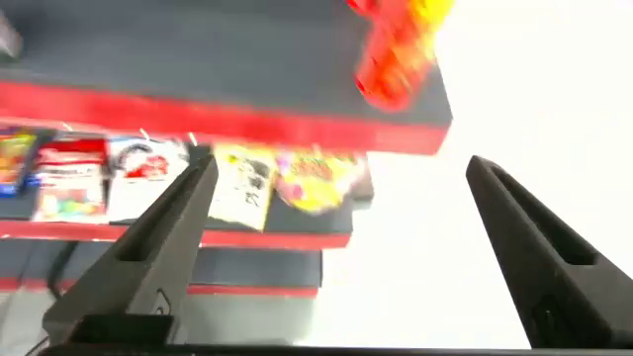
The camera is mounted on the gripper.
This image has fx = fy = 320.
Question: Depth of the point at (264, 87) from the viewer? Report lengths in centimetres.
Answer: 34.0 cm

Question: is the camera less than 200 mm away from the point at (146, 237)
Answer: Yep

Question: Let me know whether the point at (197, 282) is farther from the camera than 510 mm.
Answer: Yep

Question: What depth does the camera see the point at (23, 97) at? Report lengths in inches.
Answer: 11.7 in

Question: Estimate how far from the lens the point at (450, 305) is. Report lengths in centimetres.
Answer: 123.1 cm

